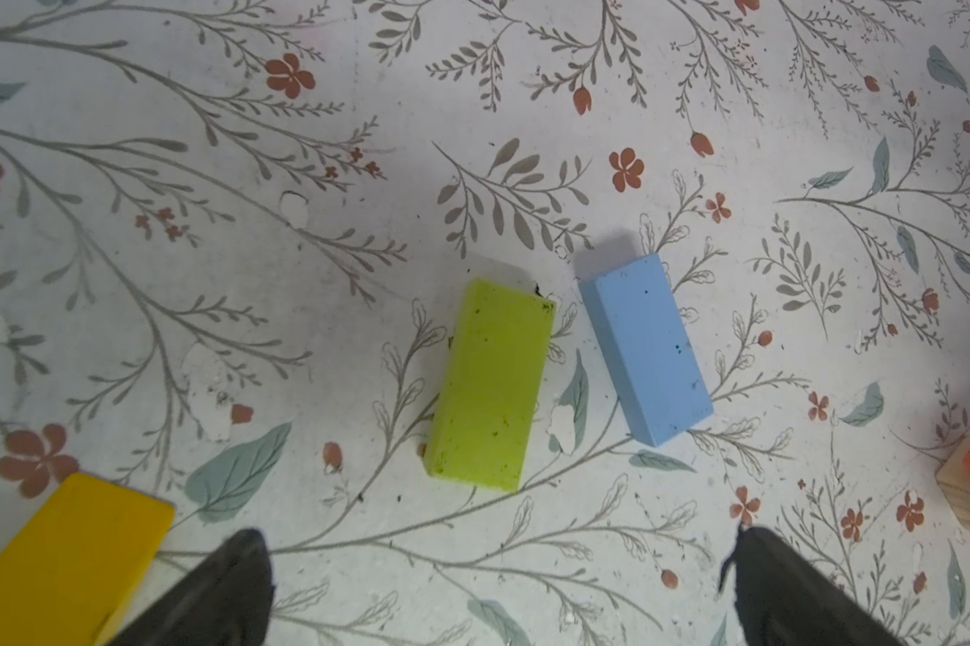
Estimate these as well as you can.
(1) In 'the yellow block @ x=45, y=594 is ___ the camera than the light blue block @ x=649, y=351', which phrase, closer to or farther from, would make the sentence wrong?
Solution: Farther from.
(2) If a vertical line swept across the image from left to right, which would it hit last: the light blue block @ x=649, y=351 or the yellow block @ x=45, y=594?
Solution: The light blue block.
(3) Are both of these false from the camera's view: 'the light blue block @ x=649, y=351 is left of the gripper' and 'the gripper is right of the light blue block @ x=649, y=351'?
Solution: Yes.
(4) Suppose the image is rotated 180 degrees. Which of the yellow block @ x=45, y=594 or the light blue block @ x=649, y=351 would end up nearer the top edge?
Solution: The yellow block.
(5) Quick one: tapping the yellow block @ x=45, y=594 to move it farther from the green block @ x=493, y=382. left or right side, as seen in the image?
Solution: Right.
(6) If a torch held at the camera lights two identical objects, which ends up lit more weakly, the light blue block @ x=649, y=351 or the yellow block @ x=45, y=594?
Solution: The light blue block.
